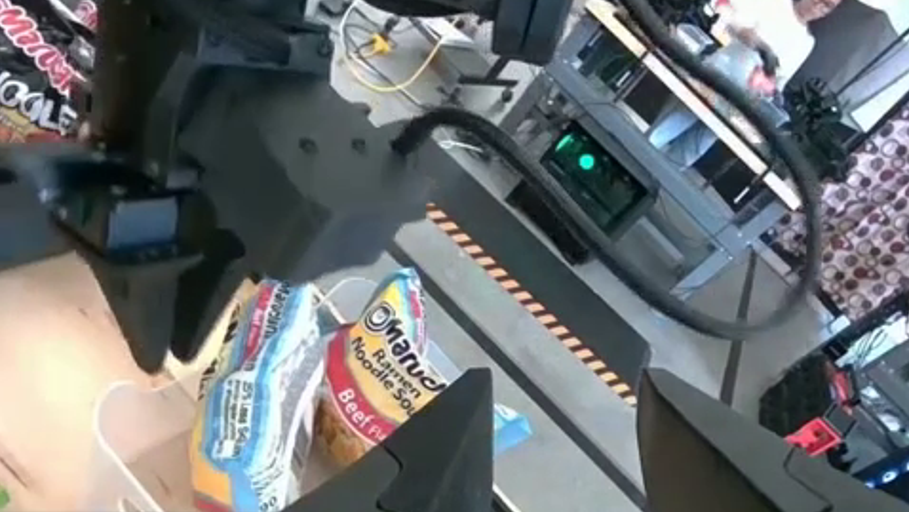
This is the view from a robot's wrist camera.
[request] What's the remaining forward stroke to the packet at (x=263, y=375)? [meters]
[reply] 0.171 m
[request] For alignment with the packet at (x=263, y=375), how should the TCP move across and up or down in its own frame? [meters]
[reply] left by 0.132 m, then down by 0.089 m
